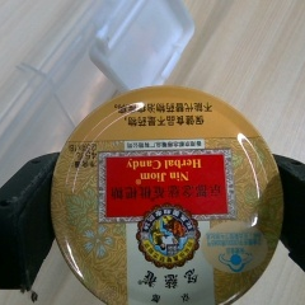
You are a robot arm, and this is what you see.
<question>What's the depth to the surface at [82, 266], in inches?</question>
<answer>I'd say 3 inches.</answer>
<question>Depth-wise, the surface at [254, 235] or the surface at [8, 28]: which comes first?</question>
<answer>The nearer one is the surface at [254, 235].</answer>
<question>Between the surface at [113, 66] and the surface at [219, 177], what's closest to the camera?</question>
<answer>The surface at [219, 177] is closer.</answer>
